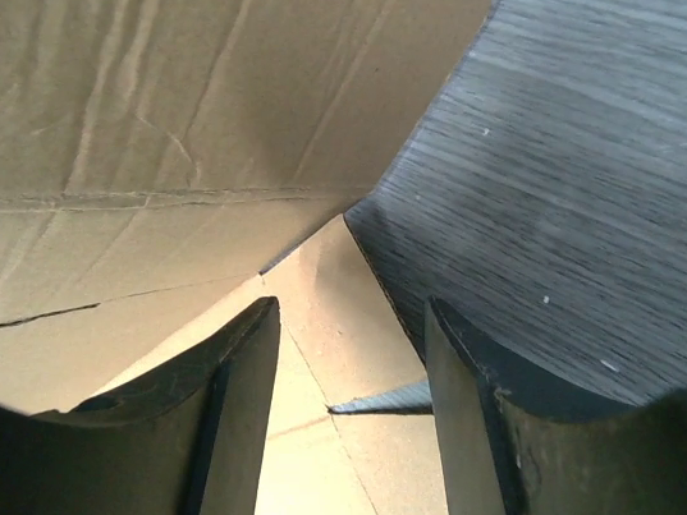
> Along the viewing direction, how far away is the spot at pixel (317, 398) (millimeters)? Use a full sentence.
The range from the camera to the spot at pixel (317, 398) is 188 mm.
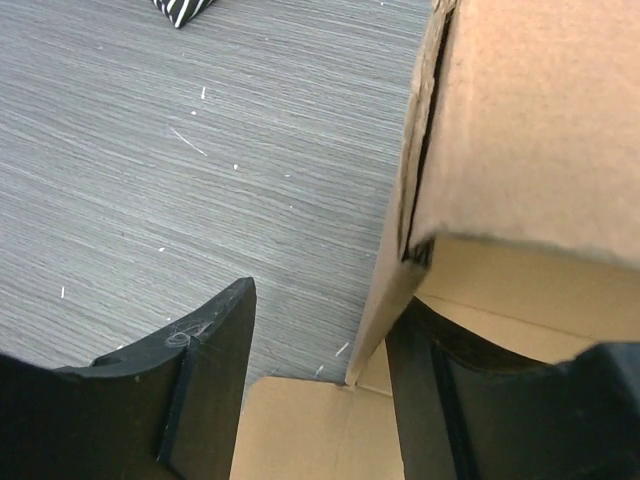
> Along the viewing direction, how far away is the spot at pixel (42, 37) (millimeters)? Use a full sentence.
The range from the camera to the spot at pixel (42, 37) is 314 mm.
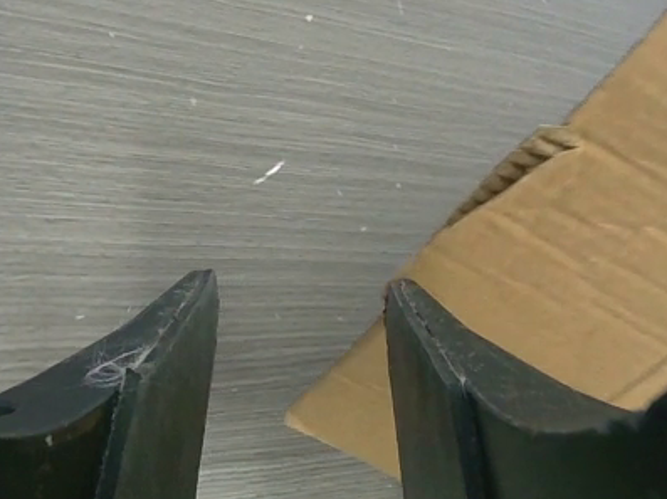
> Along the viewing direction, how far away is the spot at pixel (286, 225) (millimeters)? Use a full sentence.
The range from the camera to the spot at pixel (286, 225) is 346 mm.
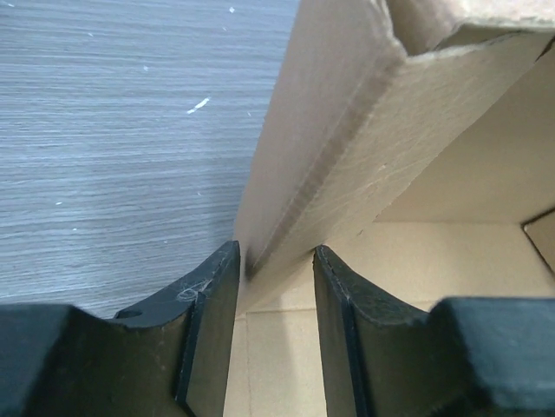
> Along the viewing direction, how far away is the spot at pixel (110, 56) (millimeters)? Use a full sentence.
The range from the camera to the spot at pixel (110, 56) is 279 mm.
